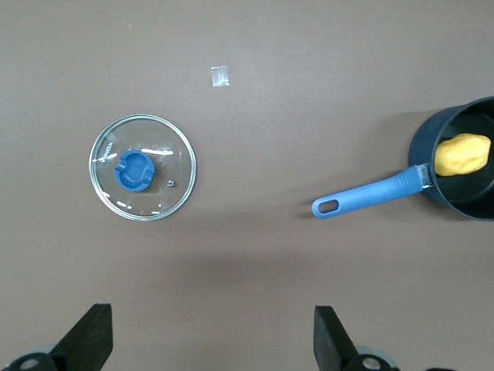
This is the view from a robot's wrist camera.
For a two-finger grasp, how wide is the lid near (142, 166)?
A: 11.8 cm B: 17.4 cm
B
what is distance between the handle near (405, 183) and the lid near (142, 166)
A: 105.8 cm B: 22.6 cm C: 63.3 cm D: 37.8 cm
D
